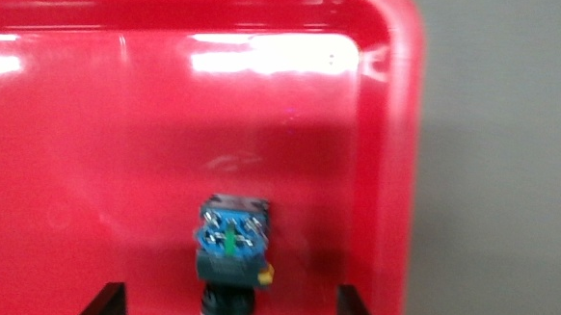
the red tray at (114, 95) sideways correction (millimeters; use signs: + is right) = -68
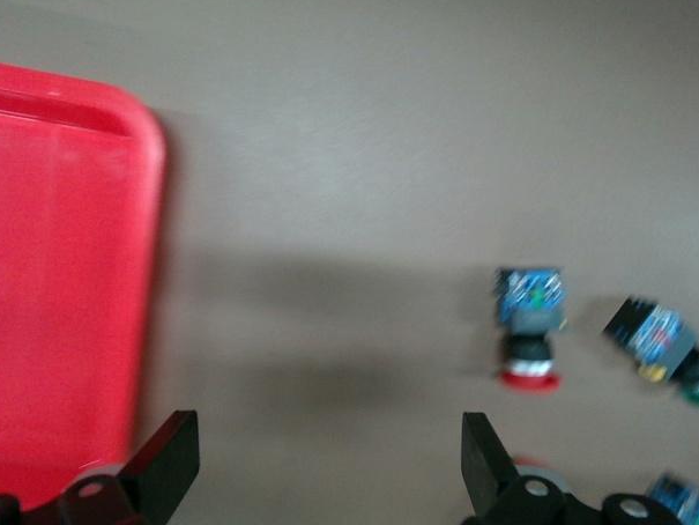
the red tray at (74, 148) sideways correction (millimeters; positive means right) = -168
